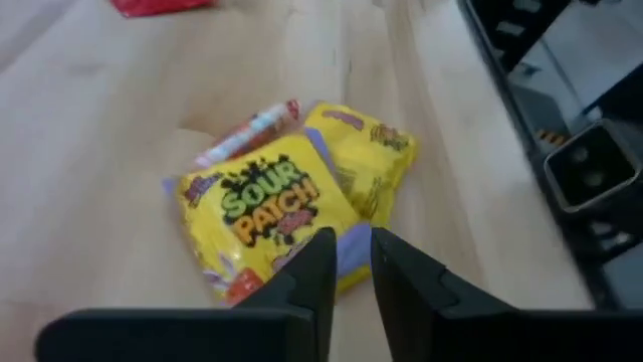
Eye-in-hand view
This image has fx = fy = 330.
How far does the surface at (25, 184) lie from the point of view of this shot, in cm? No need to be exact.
13cm

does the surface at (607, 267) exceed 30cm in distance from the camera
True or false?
False

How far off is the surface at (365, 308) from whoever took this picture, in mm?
138mm

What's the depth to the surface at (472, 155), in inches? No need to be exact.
9in

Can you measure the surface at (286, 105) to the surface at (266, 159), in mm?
56mm

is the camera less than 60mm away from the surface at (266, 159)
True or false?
False

